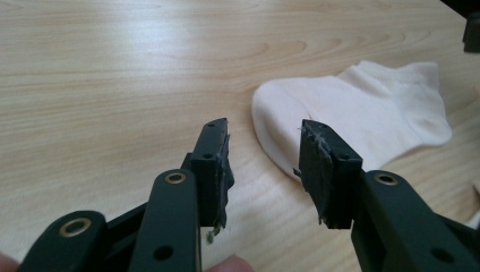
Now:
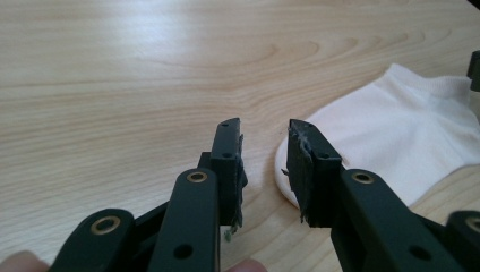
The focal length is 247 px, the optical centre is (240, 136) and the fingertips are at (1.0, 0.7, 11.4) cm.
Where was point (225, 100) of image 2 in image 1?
[224, 86]
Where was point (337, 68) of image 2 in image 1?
[322, 62]
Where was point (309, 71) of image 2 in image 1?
[297, 65]
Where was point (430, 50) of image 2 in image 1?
[410, 48]
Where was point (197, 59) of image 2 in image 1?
[199, 54]
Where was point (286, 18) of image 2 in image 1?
[277, 22]
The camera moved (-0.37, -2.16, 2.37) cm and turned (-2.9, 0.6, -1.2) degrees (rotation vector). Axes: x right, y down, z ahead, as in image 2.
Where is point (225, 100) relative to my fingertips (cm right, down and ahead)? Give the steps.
In image 1: (224, 86)
Lens distortion: small
Corrected for the turn = (224, 86) rotated by (2.9, -0.6, 1.2) degrees = (222, 72)
Shift in y = 72 - 100 = -28 px
Pixels from centre = 72 - 136 = -64 px
Depth = (focal length · move down - pixels from centre · move ahead) / shift = (247 · (-2.16) - (-64) · 2.37) / (-28) = (-533.52 - (-151.68)) / (-28) = -381.84 / (-28) = 13.6 cm
Right of the camera = (x - centre x) · depth / focal length = (225 - 240) · 13.6 / 247 = -0.8 cm
Down from the camera = (y - centre y) · depth / focal length = (100 - 136) · 13.6 / 247 = -2.0 cm
From the fingertips = (right, down, depth) - fingertips = (-0.8, -2.0, 13.6) - (1.0, 0.7, 11.4) = (-1.8, -2.7, 2.2) cm
If I closed now, would that point be between the fingertips? no
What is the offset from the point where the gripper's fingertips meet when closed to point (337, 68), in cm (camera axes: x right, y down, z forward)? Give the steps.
In image 1: (322, 62)
Lens distortion: small
Corrected for the turn = (322, 62) rotated by (2.9, -0.6, 1.2) degrees = (322, 50)
Shift in y = 50 - 68 = -18 px
Pixels from centre = 50 - 136 = -86 px
Depth = (focal length · move down - pixels from centre · move ahead) / shift = (247 · (-2.16) - (-86) · 2.37) / (-18) = (-533.52 - (-203.82)) / (-18) = -329.7 / (-18) = 18.3 cm
Right of the camera = (x - centre x) · depth / focal length = (337 - 240) · 18.3 / 247 = 7.2 cm
Down from the camera = (y - centre y) · depth / focal length = (68 - 136) · 18.3 / 247 = -5.0 cm
From the fingertips = (right, down, depth) - fingertips = (7.2, -5.0, 18.3) - (1.0, 0.7, 11.4) = (6.2, -5.7, 6.9) cm
If I closed now, would that point be between the fingertips? no
